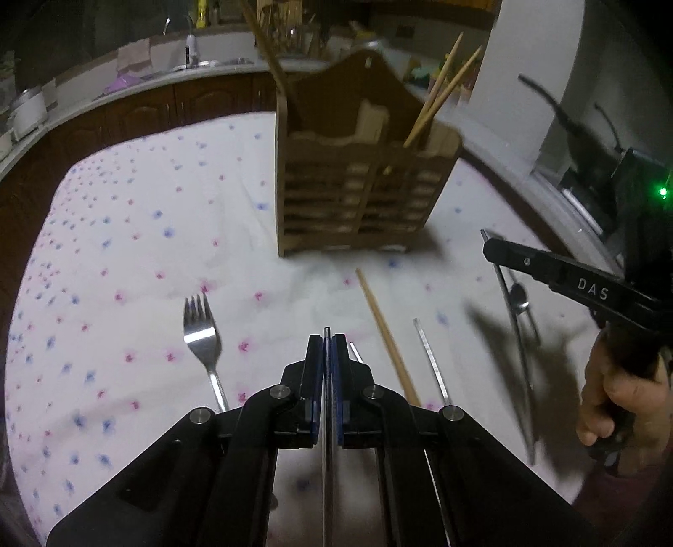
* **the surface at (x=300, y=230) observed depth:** 22.0 cm
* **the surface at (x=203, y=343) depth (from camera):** 17.3 cm
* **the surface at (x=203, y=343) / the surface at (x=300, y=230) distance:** 12.1 cm
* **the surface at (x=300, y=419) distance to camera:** 6.4 cm
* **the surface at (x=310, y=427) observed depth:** 6.2 cm
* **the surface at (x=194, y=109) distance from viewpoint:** 87.3 cm
